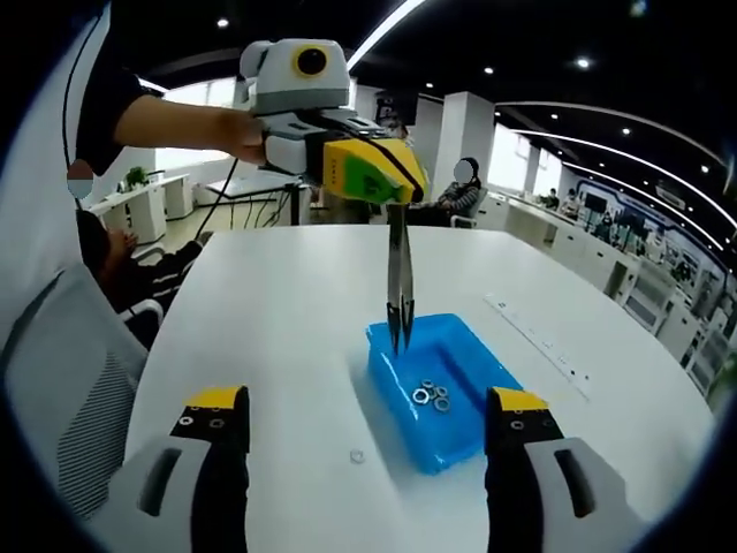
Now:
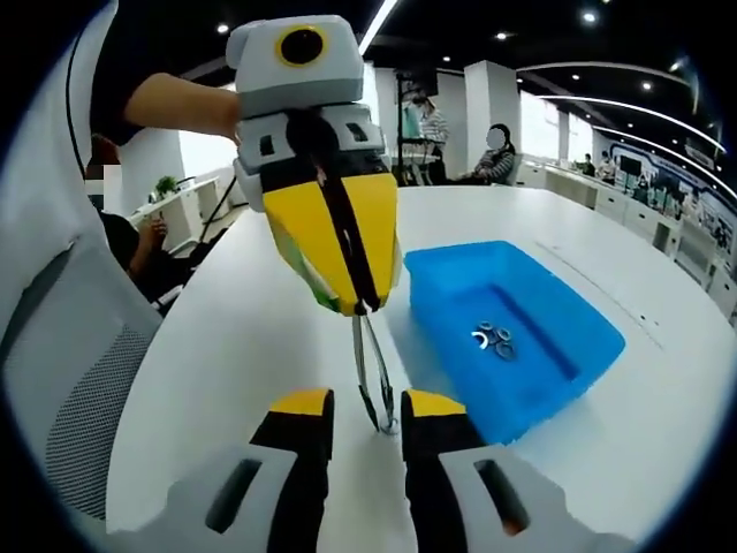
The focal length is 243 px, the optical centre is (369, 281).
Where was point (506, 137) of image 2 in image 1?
[473, 171]
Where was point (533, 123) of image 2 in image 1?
[504, 155]
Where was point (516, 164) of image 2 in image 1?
[480, 197]
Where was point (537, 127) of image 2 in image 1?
[506, 159]
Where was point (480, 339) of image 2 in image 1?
[422, 395]
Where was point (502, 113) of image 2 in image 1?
[474, 143]
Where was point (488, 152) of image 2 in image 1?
[454, 184]
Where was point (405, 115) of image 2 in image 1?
hidden
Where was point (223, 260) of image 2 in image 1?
[199, 294]
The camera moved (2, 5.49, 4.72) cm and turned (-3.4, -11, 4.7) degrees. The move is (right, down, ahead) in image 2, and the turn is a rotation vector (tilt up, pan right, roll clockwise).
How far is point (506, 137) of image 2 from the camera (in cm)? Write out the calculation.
Same point in image 1: (473, 171)
Lens distortion: too large to triangulate
Depth ≈ 162.6 cm
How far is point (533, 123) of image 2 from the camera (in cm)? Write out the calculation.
Same point in image 1: (504, 155)
Lens distortion: too large to triangulate
Depth ≈ 345.9 cm
